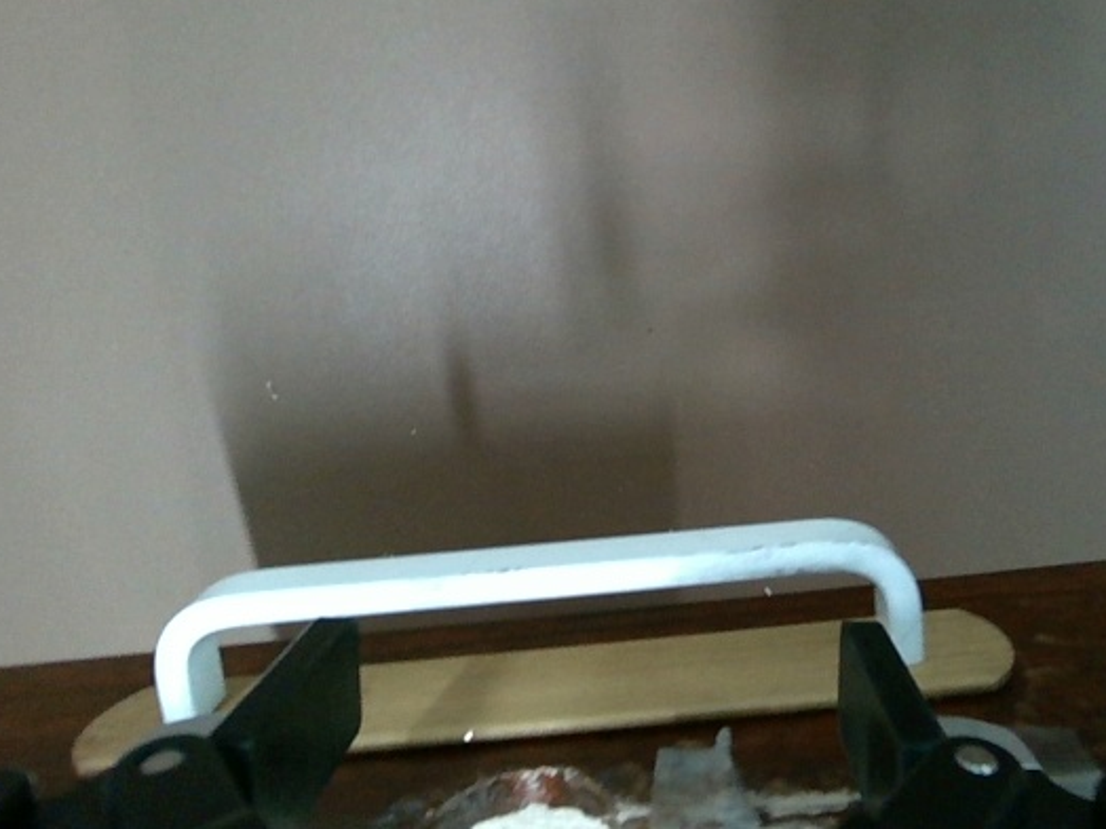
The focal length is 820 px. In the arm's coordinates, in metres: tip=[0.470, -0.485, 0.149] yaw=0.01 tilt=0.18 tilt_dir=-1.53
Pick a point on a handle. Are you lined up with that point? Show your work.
Handle: pixel (543, 579)
Where the gripper would land: (622, 384)
Error right in the picture ≈ -0.012 m
Error up in the picture ≈ 0.007 m (as if seen from straight overhead; perspective puts the point's pixel below the landing spot)
Picture right, in the arm's axes = (cos(yaw), sin(yaw)) = (cos(0.01), sin(0.01)) = (1.000, 0.010)
Picture up, in the arm's axes = (-sin(yaw), cos(yaw)) = (-0.010, 1.000)
Move = error right × picture right + error up × picture up = -0.012 × (1.000, 0.010) + 0.007 × (-0.010, 1.000) = (-0.012, 0.007) m
New position = tip + move = (0.470, -0.485) + (-0.012, 0.007) = (0.458, -0.478) m
Distance to move = √((-0.012)² + 0.007²) = 0.014 m
Lined up (within 0.02 m)? 0.014 < 0.02, so yes
